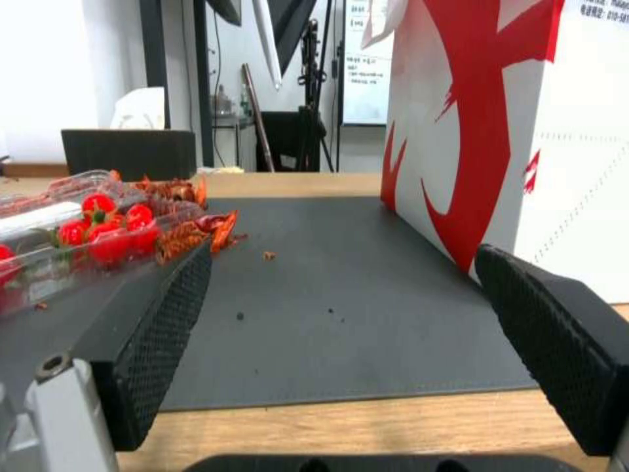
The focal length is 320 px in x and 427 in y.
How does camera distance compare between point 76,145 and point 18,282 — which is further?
point 76,145

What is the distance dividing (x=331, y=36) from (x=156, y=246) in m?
2.39

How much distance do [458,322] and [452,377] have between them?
0.172 ft

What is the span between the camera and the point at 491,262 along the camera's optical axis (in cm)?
11.1

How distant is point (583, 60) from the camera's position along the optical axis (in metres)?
0.20

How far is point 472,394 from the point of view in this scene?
0.17 m

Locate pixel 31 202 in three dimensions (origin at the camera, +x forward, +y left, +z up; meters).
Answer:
(0.371, 0.336, 0.030)

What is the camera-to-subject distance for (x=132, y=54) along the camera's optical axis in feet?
2.78

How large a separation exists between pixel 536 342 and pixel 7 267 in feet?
1.00

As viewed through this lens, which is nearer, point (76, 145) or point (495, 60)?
point (495, 60)

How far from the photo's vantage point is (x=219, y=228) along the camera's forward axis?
0.34m

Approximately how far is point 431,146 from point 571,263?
0.14m

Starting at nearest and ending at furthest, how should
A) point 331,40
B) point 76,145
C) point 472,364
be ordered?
point 472,364 → point 76,145 → point 331,40

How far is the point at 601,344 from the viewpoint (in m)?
0.07

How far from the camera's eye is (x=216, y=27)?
241.5 cm

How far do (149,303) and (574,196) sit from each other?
10.36 inches

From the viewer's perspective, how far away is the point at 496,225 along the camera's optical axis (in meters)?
0.23

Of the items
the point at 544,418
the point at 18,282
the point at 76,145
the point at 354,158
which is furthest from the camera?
the point at 354,158

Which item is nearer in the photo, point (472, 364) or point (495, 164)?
point (472, 364)

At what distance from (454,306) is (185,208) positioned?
0.28 meters

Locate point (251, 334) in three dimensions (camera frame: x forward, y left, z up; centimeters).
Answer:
(21.1, 4.3, -4.9)

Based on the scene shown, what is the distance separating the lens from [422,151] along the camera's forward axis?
1.070 ft

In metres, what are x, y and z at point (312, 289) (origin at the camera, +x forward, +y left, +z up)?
(0.264, 0.003, -0.033)
